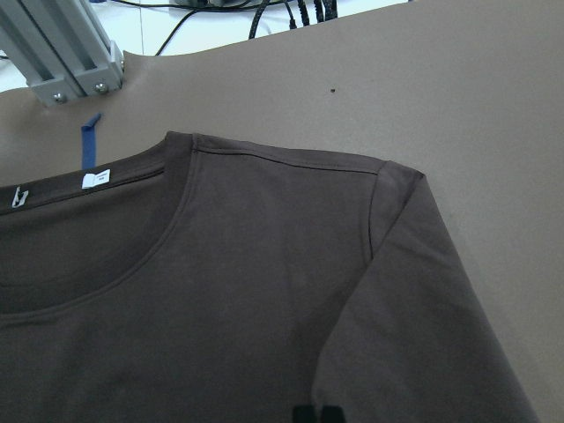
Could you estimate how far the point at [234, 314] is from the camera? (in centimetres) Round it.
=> ~23 centimetres.
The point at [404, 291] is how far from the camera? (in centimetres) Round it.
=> ~23 centimetres.
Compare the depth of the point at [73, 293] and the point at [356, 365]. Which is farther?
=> The point at [73, 293].
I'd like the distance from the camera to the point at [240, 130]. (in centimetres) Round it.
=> ~30 centimetres.
